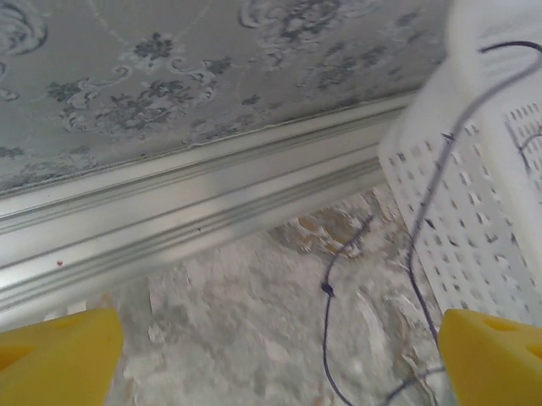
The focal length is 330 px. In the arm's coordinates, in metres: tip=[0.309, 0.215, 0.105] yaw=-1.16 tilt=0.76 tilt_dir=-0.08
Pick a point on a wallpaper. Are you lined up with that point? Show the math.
Wallpaper: pixel (110, 82)
Spot straight below the gripper: (211, 304)
Gap right in the picture ~ -0.052 m
Gap up in the picture ~ 0.079 m
Picture right, in the arm's axes = (cos(yaw), sin(yaw)) = (cos(-1.16), sin(-1.16)) = (0.399, -0.917)
Picture up, in the arm's axes = (-sin(yaw), cos(yaw)) = (0.917, 0.399)
Move = gap right * picture right + gap up * picture up = -0.052 * (0.399, -0.917) + 0.079 * (0.917, 0.399) = (0.052, 0.079) m
New position = tip + move = (0.309, 0.215) + (0.052, 0.079) = (0.361, 0.294) m
Distance to move = sqrt(0.052**2 + 0.079**2) = 0.095 m
Lined up (within 0.02 m)? 0.095 >= 0.02, so no
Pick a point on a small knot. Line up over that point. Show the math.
Small knot: pixel (324, 285)
Spot straight below the gripper: (211, 304)
Gap right in the picture ~ 0.067 m
Gap up in the picture ~ 0.008 m
Picture right, in the arm's axes = (cos(yaw), sin(yaw)) = (cos(-1.16), sin(-1.16)) = (0.399, -0.917)
Picture up, in the arm's axes = (-sin(yaw), cos(yaw)) = (0.917, 0.399)
Move = gap right * picture right + gap up * picture up = 0.067 * (0.399, -0.917) + 0.008 * (0.917, 0.399) = (0.034, -0.058) m
New position = tip + move = (0.309, 0.215) + (0.034, -0.058) = (0.343, 0.157) m
Distance to move = sqrt(0.034**2 + (-0.058)**2) = 0.067 m
Lined up already (within 0.02 m)? 0.067 >= 0.02, so no
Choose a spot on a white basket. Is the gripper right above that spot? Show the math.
White basket: pixel (471, 254)
Spot straight below the gripper: (211, 304)
Gap right in the picture ~ 0.114 m
Gap up in the picture ~ 0.023 m
Picture right, in the arm's axes = (cos(yaw), sin(yaw)) = (cos(-1.16), sin(-1.16)) = (0.399, -0.917)
Picture up, in the arm's axes = (-sin(yaw), cos(yaw)) = (0.917, 0.399)
Move = gap right * picture right + gap up * picture up = 0.114 * (0.399, -0.917) + 0.023 * (0.917, 0.399) = (0.067, -0.095) m
New position = tip + move = (0.309, 0.215) + (0.067, -0.095) = (0.376, 0.120) m
Distance to move = sqrt(0.067**2 + (-0.095)**2) = 0.116 m
Lined up (within 0.02 m)? 0.116 >= 0.02, so no
